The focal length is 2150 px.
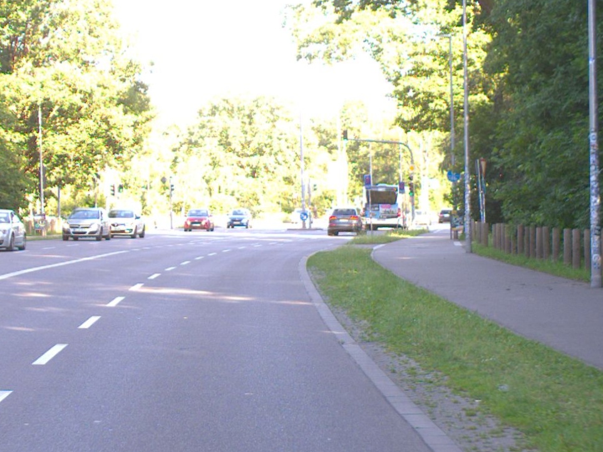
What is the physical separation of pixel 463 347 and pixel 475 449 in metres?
9.47

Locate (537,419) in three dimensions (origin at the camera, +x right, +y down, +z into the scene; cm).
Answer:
(168, 137, 1542)

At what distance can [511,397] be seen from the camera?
56.0 ft

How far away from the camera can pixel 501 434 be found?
49.1 feet

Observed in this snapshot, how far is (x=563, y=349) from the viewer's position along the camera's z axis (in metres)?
23.7

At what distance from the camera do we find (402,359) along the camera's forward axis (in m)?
22.4

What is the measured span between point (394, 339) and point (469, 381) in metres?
6.71

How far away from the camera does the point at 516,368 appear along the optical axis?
20201 millimetres

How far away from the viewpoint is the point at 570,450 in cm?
1339

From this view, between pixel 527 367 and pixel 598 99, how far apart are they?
78.7ft

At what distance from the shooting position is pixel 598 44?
4485 cm

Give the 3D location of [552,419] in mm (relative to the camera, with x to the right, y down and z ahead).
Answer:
(1764, 1358, 15214)

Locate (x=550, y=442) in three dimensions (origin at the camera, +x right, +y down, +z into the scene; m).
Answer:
(1.62, 1.40, 14.07)

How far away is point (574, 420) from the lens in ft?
50.5

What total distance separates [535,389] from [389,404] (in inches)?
47.7

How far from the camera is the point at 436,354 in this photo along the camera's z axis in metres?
22.7
